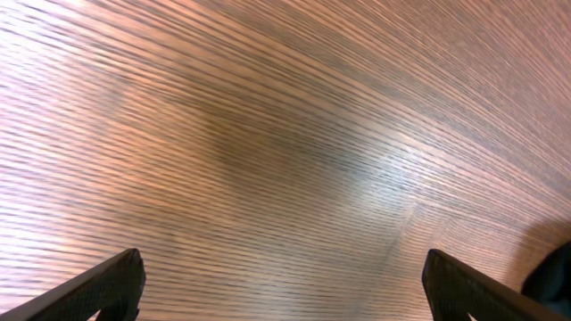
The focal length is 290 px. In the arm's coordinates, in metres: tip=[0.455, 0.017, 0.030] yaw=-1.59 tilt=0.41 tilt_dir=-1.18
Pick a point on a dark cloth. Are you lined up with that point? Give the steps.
Dark cloth: pixel (546, 288)
Spot straight below the gripper: (249, 209)
Error right in the picture ≈ 0.289 m
Error up in the picture ≈ -0.133 m
Picture right, in the arm's axes = (cos(yaw), sin(yaw)) = (cos(-1.59), sin(-1.59)) = (-0.019, -1.000)
Picture up, in the arm's axes = (-sin(yaw), cos(yaw)) = (1.000, -0.019)
Move = error right × picture right + error up × picture up = 0.289 × (-0.019, -1.000) + (-0.133) × (1.000, -0.019) = (-0.138, -0.286) m
Target = tip + move = (0.455, 0.017) + (-0.138, -0.286) = (0.317, -0.269) m
Length of the move = √((-0.138)² + (-0.286)²) = 0.318 m
Lined up (within 0.02 m)? 0.318 ≥ 0.02, so no
